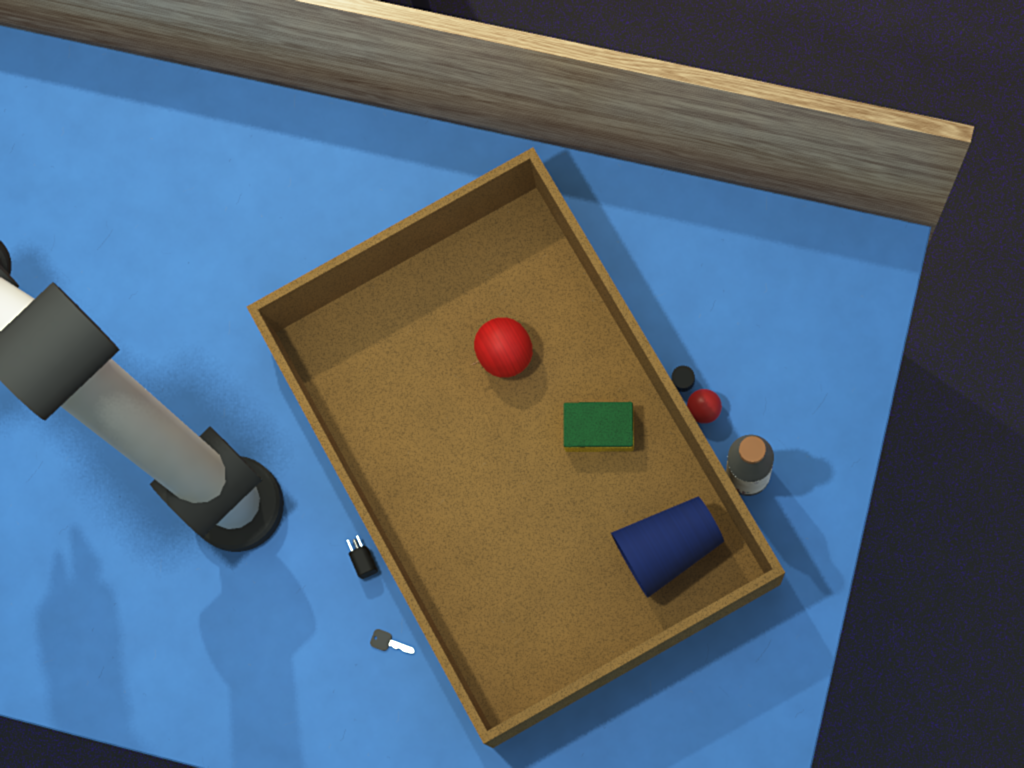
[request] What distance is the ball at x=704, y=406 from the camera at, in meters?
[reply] 2.52 metres
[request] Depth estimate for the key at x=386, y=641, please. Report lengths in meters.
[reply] 2.53 metres
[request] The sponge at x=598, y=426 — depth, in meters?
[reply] 2.53 metres
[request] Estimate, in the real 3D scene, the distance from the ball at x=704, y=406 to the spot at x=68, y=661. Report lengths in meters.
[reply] 0.84 metres
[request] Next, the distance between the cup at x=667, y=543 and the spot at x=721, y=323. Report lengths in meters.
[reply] 0.31 metres
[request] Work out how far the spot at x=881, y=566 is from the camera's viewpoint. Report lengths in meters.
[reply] 3.31 metres
